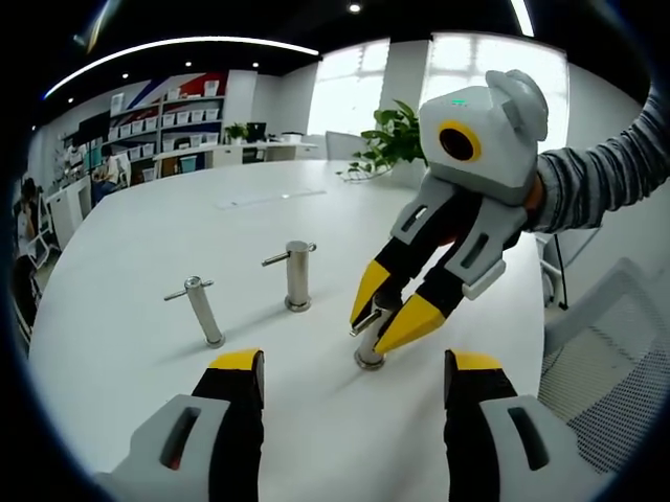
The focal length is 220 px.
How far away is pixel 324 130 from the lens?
3615mm

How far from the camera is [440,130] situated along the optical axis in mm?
101

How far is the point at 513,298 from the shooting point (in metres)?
0.266

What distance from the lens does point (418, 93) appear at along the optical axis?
7.025ft

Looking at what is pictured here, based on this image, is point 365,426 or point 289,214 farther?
point 289,214

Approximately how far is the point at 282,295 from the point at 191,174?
87.5cm

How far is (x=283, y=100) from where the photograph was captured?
4225mm

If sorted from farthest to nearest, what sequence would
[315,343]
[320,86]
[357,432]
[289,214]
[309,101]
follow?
[309,101] → [320,86] → [289,214] → [315,343] → [357,432]

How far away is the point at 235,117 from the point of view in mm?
3837

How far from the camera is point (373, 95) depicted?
269.9cm

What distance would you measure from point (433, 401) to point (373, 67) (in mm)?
3887

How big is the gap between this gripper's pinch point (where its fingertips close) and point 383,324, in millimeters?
31

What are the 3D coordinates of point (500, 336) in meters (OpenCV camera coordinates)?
(0.173, 0.092, 0.199)

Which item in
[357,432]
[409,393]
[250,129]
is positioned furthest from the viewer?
[250,129]

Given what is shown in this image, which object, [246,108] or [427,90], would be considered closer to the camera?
[427,90]

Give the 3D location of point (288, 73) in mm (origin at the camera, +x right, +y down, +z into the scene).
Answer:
(-1480, -4422, 3864)

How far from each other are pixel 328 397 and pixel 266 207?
0.396 metres

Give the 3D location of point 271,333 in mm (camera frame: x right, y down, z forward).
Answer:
(-67, 66, 175)

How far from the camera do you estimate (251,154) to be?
3284 millimetres

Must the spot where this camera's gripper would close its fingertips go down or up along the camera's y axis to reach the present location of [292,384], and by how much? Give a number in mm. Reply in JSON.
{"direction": "down", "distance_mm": 34}

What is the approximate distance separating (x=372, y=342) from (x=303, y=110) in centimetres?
494.8

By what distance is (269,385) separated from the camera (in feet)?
0.435

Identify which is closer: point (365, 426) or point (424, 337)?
point (365, 426)

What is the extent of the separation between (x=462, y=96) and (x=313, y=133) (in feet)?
14.707

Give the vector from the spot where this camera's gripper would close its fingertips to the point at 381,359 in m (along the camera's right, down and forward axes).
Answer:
(0.022, 0.023, 0.046)

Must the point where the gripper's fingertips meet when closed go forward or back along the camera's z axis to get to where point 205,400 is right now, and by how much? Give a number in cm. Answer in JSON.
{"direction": "back", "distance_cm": 6.4}

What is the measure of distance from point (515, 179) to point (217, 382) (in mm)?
168
